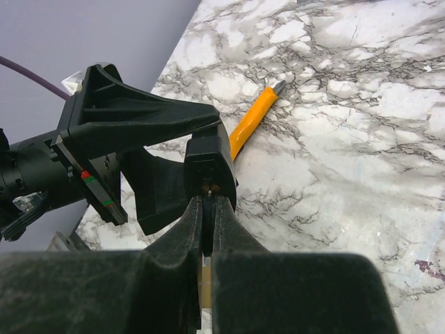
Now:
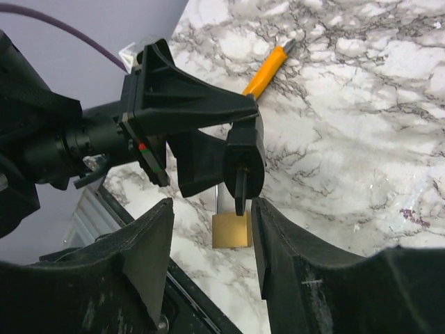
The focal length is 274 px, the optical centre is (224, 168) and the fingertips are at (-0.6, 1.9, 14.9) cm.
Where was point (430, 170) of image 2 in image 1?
[443, 216]
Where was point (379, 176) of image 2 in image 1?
[387, 222]
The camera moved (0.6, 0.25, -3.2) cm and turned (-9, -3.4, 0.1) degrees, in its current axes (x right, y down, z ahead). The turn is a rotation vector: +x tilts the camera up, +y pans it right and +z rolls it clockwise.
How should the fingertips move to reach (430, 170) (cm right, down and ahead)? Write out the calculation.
Same point in image 1: (443, 216)
Lens distortion: small
Corrected for the turn = (443, 216) rotated by (9, 3.4, -0.1) degrees = (467, 173)
Parallax in x = 467 - 430 = 37 px
Pixels from centre = 467 - 224 = 243 px
Depth = (focal length × move right - pixels from centre × move ahead) / parallax = (274 × 0.6 - 243 × (-3.2)) / 37 = (164.4 - (-777.6)) / 37 = 942 / 37 = 25.5 cm
Right of the camera ≈ 19.5 cm
Down from the camera ≈ 0.2 cm
From the fingertips = (right, down, depth) - fingertips = (19.5, 0.2, 25.5) - (-0.6, 1.9, 14.9) = (20.1, -1.7, 10.6) cm
Would closing now pinch that exact spot? no
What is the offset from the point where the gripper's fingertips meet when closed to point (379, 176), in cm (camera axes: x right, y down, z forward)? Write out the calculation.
Same point in image 1: (387, 222)
Lens distortion: small
Corrected for the turn = (387, 222) rotated by (9, 3.4, -0.1) degrees = (407, 179)
Parallax in x = 407 - 379 = 28 px
Pixels from centre = 407 - 224 = 183 px
Depth = (focal length × move right - pixels from centre × move ahead) / parallax = (274 × 0.6 - 183 × (-3.2)) / 28 = (164.4 - (-585.6)) / 28 = 750 / 28 = 26.8 cm
Right of the camera ≈ 15.4 cm
Down from the camera ≈ 0.7 cm
From the fingertips = (right, down, depth) - fingertips = (15.4, 0.7, 26.8) - (-0.6, 1.9, 14.9) = (16.0, -1.2, 11.9) cm
Would closing now pinch that exact spot? no
